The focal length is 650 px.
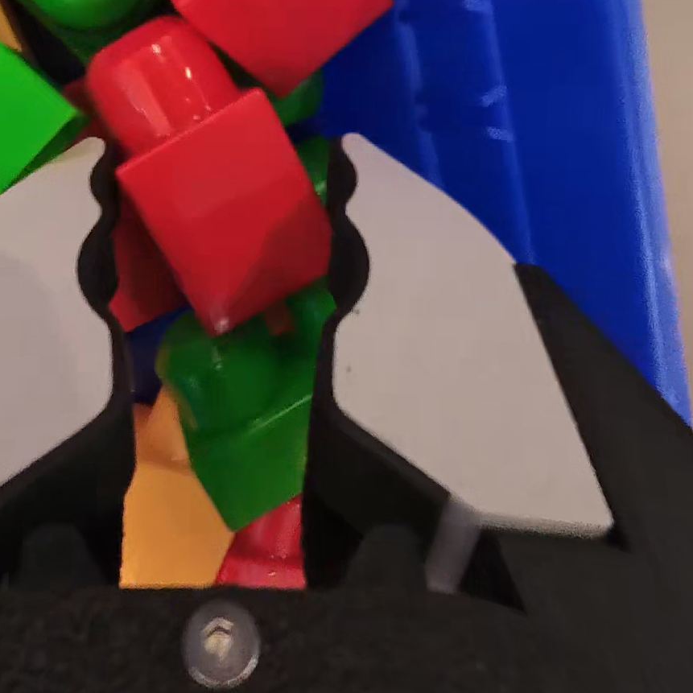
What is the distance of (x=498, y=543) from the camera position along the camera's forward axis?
0.228 ft

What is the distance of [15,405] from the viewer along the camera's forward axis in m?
0.07

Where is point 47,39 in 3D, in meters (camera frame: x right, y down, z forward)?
(-0.076, -0.078, 0.142)

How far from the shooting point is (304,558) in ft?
0.64

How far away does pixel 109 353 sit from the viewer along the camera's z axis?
7.7 centimetres

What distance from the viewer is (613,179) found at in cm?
10.6

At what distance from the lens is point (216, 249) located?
4.66 inches

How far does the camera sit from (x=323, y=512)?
188mm

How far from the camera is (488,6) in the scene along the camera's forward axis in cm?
10.8

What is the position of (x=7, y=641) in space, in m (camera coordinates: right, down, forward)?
(-0.026, 0.022, 0.052)

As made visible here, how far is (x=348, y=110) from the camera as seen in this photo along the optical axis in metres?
0.16

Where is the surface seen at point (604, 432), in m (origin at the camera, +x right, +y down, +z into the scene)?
(0.026, 0.007, 0.079)
